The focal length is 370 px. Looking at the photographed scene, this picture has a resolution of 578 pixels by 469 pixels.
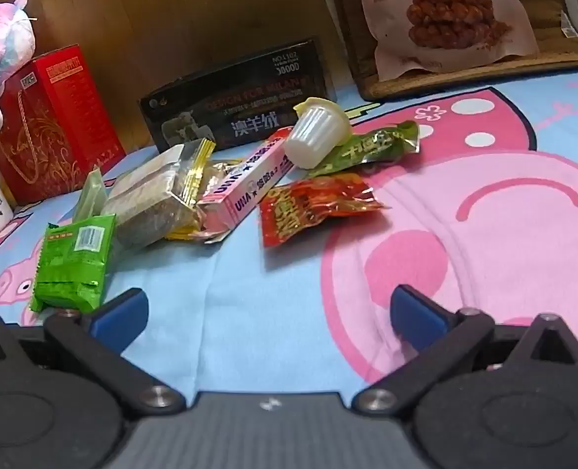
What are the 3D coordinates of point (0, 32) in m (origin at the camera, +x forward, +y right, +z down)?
(0.334, -0.398, -0.271)

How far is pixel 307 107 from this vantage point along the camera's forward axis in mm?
275

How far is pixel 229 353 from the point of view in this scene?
16.6 centimetres

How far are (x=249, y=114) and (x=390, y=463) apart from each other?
0.35 m

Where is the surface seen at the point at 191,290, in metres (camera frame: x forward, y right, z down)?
(0.207, -0.056, 0.033)

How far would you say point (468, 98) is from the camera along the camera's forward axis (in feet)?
0.99

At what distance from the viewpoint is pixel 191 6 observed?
0.40 meters

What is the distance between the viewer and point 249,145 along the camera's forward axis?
370 millimetres

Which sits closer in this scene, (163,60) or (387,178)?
(387,178)

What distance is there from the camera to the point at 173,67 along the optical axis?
45.6 cm

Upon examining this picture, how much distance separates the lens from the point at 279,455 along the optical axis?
48mm

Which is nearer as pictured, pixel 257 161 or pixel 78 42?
pixel 257 161

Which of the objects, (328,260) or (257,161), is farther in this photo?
(257,161)

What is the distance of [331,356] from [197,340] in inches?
2.75

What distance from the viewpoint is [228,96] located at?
34.6 centimetres

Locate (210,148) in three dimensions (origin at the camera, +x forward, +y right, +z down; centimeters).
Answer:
(26.9, -5.9, -6.5)

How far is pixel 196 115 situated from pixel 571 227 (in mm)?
345

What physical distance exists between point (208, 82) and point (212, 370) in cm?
28.4

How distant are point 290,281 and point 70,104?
1.362 feet

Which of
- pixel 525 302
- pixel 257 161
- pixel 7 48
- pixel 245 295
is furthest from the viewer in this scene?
pixel 7 48

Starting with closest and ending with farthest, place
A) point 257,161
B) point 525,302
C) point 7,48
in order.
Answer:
point 525,302 → point 257,161 → point 7,48

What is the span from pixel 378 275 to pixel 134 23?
18.56 inches

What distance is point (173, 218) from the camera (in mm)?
228
